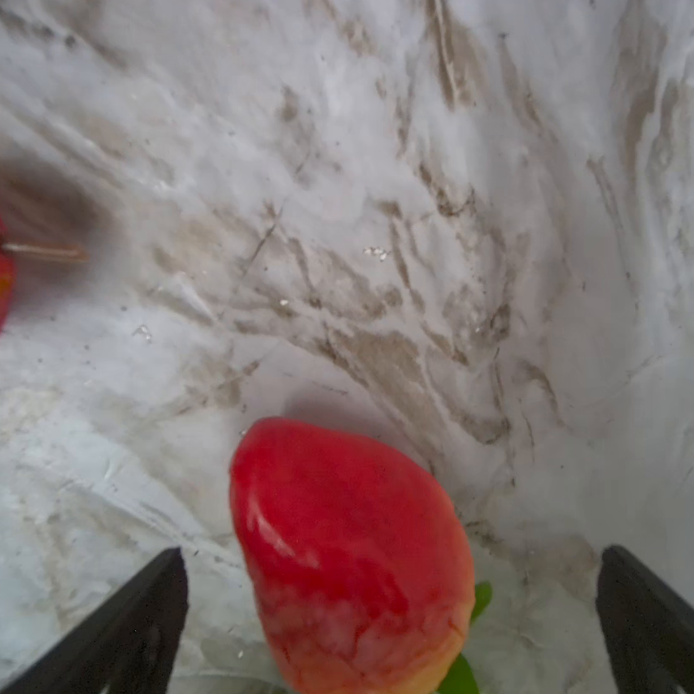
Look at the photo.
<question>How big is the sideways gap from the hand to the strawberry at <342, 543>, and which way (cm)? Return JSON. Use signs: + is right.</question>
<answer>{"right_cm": -1.0}</answer>
